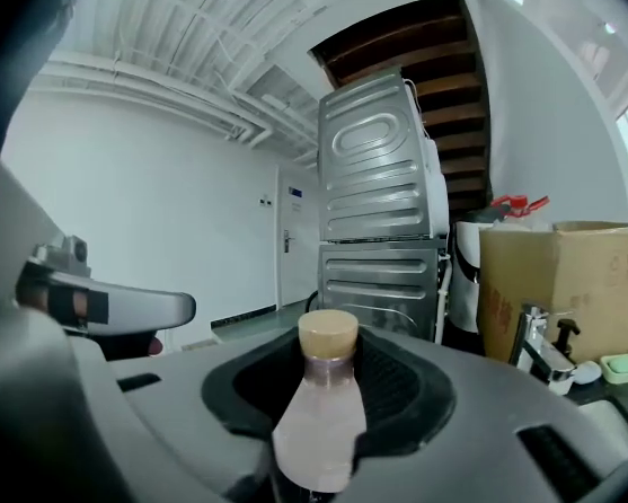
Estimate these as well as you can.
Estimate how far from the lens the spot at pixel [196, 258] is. approximately 1.56 meters
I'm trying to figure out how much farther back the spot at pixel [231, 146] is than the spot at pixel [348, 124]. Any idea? approximately 1.12 meters
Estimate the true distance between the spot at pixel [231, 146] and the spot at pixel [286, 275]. approximately 1.86 meters
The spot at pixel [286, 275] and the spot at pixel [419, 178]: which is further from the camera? the spot at pixel [286, 275]
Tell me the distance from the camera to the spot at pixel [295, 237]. approximately 2.59 meters
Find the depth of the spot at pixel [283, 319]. approximately 2.03 meters
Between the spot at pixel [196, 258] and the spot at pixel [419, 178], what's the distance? approximately 1.91 meters
